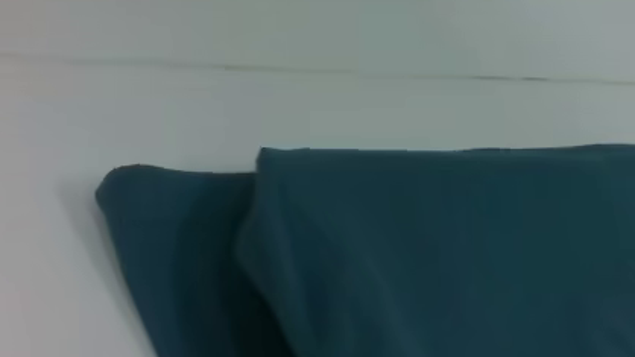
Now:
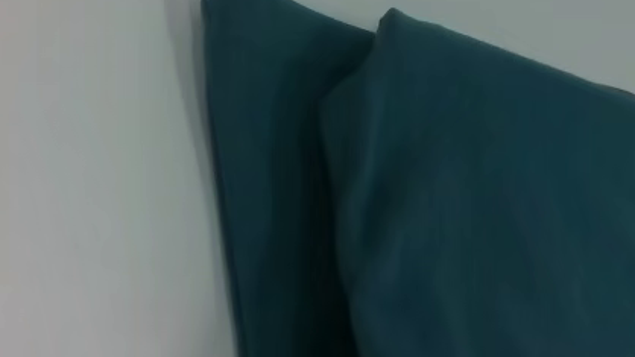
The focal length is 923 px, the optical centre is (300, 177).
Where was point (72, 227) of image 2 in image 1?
out of view
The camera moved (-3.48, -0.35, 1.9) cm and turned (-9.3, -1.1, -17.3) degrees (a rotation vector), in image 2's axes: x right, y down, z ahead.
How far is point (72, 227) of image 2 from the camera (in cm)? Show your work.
Match in image 1: out of view, so can't triangulate
Depth: about 21.7 cm
